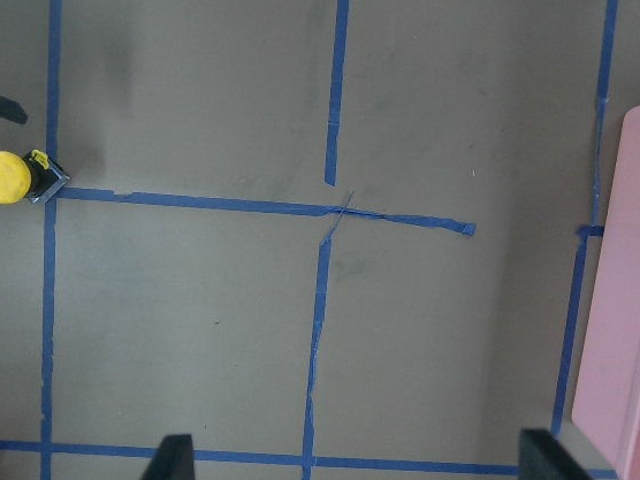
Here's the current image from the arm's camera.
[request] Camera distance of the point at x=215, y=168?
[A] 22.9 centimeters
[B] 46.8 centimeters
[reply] B
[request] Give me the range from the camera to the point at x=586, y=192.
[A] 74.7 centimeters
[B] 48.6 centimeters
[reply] B
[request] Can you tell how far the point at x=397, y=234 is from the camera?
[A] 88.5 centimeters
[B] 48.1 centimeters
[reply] B
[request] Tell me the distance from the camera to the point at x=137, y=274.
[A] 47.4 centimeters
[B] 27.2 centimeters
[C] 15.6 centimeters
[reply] A
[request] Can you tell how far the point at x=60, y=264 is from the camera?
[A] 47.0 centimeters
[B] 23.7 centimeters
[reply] A
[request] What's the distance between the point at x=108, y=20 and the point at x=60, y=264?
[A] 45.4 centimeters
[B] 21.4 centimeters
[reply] B
